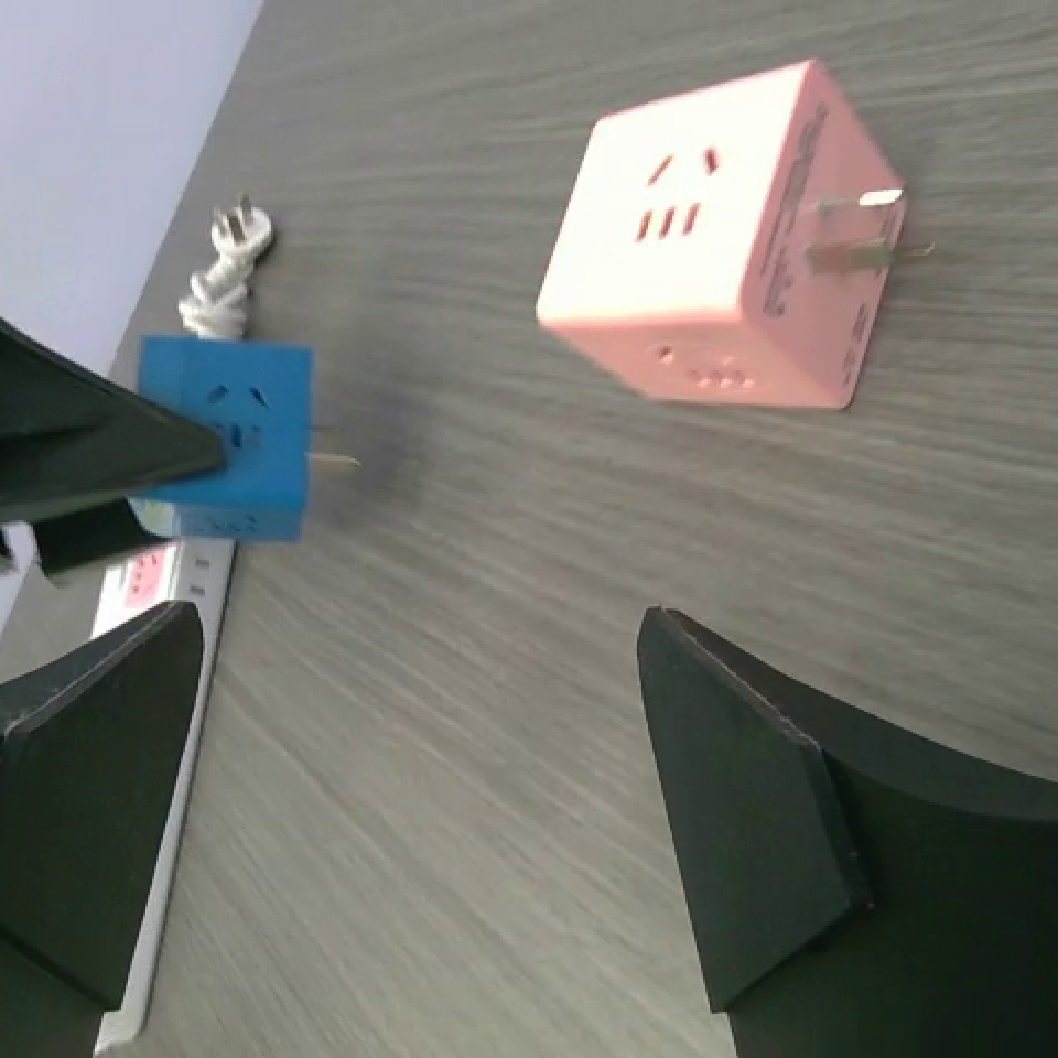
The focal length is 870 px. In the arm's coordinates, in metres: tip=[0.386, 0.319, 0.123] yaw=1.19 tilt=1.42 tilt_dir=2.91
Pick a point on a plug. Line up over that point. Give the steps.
Plug: at (724, 254)
Spot straight below the gripper: (716, 739)
Error right in the image ≈ 0.050 m
Error up in the image ≈ 0.082 m
Image right, in the arm's axes = (cos(yaw), sin(yaw)) = (cos(1.19), sin(1.19)) = (0.372, 0.928)
Image up, in the arm's axes = (-sin(yaw), cos(yaw)) = (-0.928, 0.372)
Move = error right · image right + error up · image up = 0.050 · (0.372, 0.928) + 0.082 · (-0.928, 0.372) = (-0.057, 0.077) m
New position = tip + move = (0.386, 0.319) + (-0.057, 0.077) = (0.329, 0.396) m
Distance to move = √((-0.057)² + 0.077²) = 0.096 m
Already lined up (within 0.02 m)? 0.096 ≥ 0.02, so no
